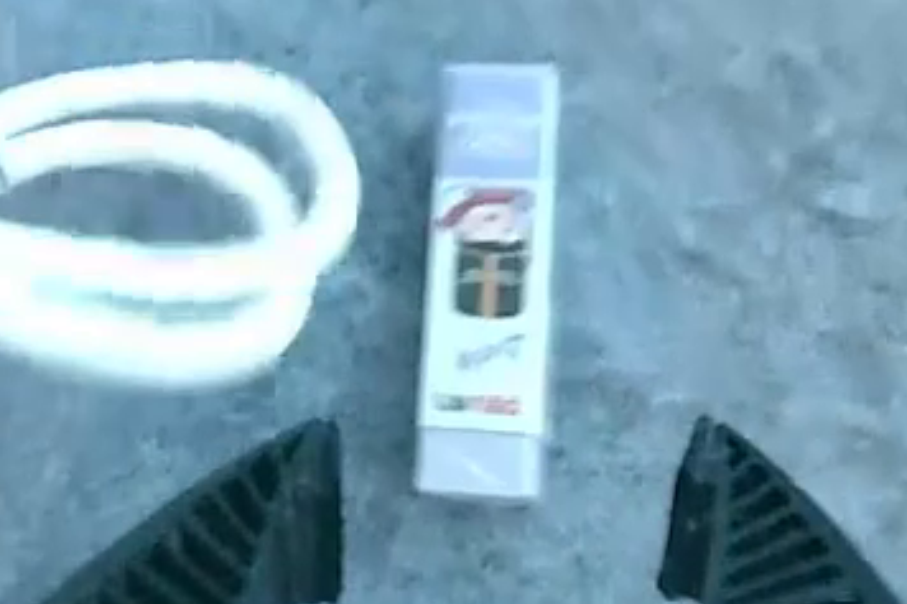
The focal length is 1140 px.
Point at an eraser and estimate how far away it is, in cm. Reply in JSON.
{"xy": [485, 355], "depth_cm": 15.5}
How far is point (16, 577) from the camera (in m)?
0.16
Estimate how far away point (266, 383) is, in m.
0.17
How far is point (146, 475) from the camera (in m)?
0.17
